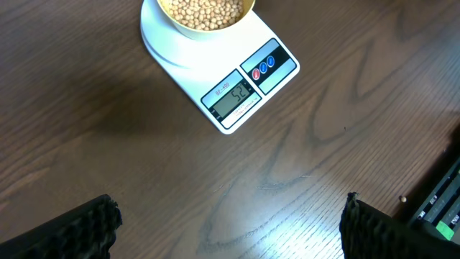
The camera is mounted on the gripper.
- Is the gripper pointing at the bowl at (197, 34) tightly enough, meaning within 2.6 cm? True or false?
- false
- How far should the end effector advance along its axis to be level with the scale at (231, 69)? No need to be exact. Use a full sentence.
- The forward distance from the fingertips along the tool axis to the scale at (231, 69) is 25 cm.
- Estimate how far from the lens the bowl at (197, 34) is. No need to be exact. Use a full sentence.
- Seen from the camera, the bowl at (197, 34) lies at a depth of 27 cm.
